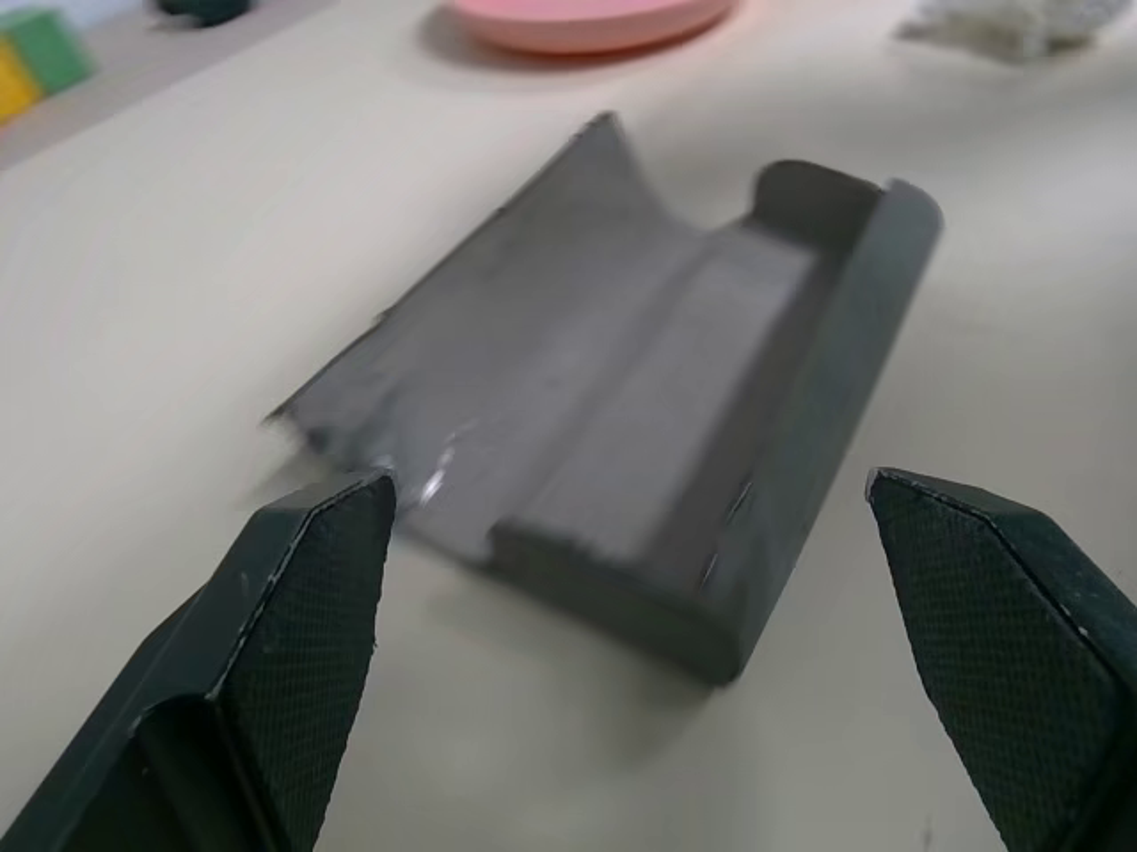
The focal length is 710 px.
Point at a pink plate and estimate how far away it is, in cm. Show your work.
Position in the image: (519, 25)
Endpoints: (468, 27), (706, 27)
Span in pixels = 706 − 468 = 238 px
Real span ≈ 12.7 cm
Depth = focal length × real span ÷ span in pixels = 710 × 12.7 ÷ 238 = 37.9 cm
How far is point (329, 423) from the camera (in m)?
0.189
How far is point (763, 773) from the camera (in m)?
0.122
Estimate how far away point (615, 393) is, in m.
0.200
